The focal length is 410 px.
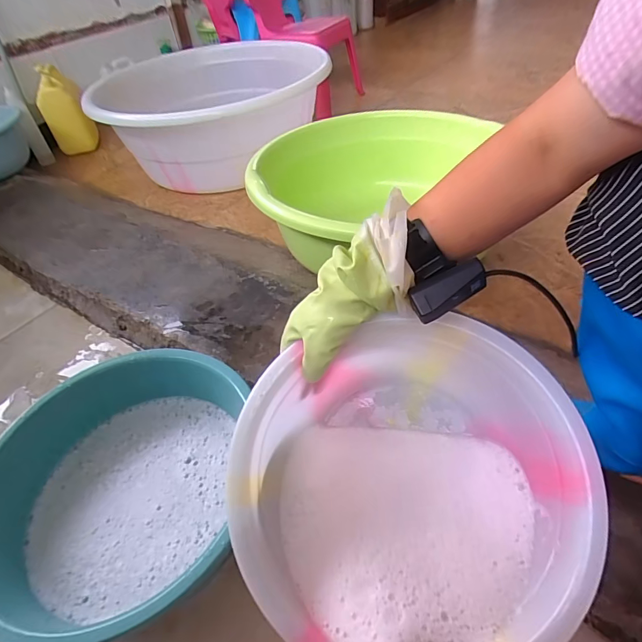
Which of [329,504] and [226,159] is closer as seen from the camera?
[329,504]

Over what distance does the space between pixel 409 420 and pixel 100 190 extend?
50.09 inches

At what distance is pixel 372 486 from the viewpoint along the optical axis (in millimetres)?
473

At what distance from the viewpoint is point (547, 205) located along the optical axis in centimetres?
35.4

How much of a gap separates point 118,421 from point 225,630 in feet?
1.048

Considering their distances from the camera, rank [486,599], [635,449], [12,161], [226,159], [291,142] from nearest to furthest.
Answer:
[486,599], [635,449], [291,142], [226,159], [12,161]

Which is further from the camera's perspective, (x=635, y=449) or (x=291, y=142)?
(x=291, y=142)

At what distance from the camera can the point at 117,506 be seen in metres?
0.524

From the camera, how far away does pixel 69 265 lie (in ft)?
3.118

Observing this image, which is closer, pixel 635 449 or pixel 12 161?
pixel 635 449

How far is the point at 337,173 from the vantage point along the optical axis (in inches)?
43.03

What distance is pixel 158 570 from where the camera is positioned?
46.8 centimetres

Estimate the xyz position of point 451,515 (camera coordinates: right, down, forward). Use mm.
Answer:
(141, 209, 444)

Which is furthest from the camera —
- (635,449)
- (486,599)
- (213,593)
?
(213,593)

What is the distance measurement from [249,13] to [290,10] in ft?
0.905

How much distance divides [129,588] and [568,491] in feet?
1.540

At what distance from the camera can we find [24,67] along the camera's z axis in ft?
4.756

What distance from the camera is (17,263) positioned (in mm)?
1015

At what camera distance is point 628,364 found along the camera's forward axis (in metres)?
0.395

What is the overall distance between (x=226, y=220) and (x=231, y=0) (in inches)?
44.45

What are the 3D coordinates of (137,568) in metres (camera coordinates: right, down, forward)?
(-0.210, 0.282, 0.472)

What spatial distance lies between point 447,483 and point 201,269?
65.3 centimetres

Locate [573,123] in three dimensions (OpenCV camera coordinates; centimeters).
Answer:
(18.5, -14.6, 30.4)
